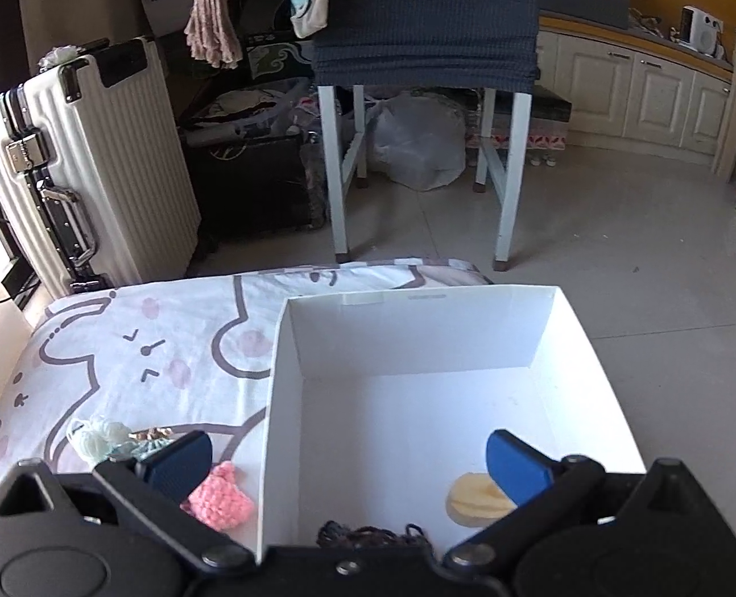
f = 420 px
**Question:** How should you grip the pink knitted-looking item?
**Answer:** Gently, without snagging its yarn.

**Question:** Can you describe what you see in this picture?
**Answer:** A gripper with blue pads hovers over an open white box on a cartoon-print cloth, with yarn-like items beside it and a suitcase, a table and white cabinets in the background.

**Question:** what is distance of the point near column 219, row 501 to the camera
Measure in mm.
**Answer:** 292 mm

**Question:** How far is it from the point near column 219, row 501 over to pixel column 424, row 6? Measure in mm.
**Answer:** 667 mm

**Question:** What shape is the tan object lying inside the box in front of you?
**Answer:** It looks like a flat, rounded oval.

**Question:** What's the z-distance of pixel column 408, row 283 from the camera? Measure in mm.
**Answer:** 552 mm

